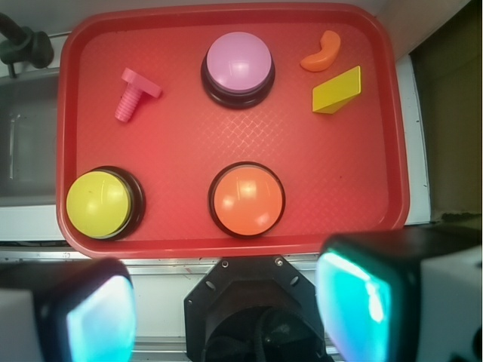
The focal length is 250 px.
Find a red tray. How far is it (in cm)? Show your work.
Pixel: (339, 162)
Edges: (58, 137), (402, 123)
Size in pixels = sqrt((402 - 58)^2 + (137 - 123)^2) = 344 px
Physical size ≈ 41.5 cm
Depth = focal length * physical size / size in pixels = 250 * 41.5 / 344 = 30.2 cm
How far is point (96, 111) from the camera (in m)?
0.304
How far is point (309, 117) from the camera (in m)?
0.300
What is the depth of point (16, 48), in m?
0.279
